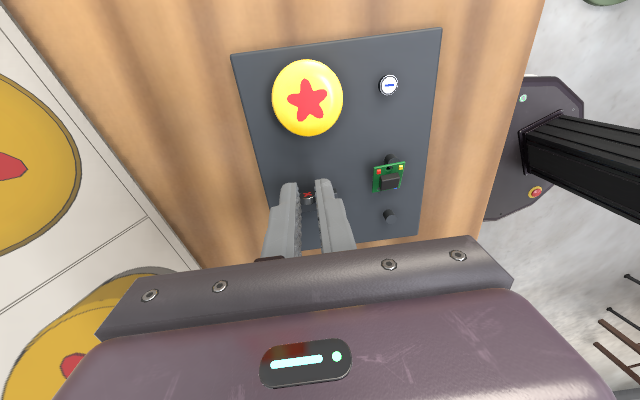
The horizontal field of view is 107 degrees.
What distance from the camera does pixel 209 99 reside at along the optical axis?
156 millimetres

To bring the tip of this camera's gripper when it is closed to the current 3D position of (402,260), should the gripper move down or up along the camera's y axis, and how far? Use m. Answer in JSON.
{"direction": "down", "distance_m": 0.023}

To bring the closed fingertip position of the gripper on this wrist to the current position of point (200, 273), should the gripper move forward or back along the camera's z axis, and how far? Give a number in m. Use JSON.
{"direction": "back", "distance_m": 0.088}

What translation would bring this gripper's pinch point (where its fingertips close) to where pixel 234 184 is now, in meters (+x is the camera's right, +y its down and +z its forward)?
(-0.059, -0.008, 0.024)

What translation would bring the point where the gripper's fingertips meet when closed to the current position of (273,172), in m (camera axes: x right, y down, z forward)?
(-0.027, -0.016, 0.016)

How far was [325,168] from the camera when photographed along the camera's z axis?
0.593 ft

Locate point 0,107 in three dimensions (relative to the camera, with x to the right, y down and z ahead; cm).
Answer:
(-16.6, -4.8, 12.3)

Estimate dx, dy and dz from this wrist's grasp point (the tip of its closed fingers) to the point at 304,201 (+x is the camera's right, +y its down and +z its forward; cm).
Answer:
(-0.2, 0.5, -0.3)

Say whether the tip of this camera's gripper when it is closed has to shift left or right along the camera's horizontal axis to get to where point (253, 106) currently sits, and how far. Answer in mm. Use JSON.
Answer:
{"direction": "left", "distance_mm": 35}

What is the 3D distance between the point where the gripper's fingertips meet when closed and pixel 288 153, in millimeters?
34

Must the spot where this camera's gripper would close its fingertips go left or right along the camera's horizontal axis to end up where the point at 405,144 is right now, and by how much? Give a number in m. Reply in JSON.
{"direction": "right", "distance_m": 0.072}

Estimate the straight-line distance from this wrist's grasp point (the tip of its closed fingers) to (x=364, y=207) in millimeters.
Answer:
61

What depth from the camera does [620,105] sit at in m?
1.003

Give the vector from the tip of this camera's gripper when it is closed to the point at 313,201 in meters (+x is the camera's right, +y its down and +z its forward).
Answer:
(0.004, 0.005, -0.002)

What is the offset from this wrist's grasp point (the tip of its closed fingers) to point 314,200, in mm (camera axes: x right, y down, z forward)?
(5, 5, -2)

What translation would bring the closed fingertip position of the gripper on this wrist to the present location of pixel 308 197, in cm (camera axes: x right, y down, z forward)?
(0.1, 0.3, -0.4)

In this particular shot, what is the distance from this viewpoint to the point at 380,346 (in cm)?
5.0
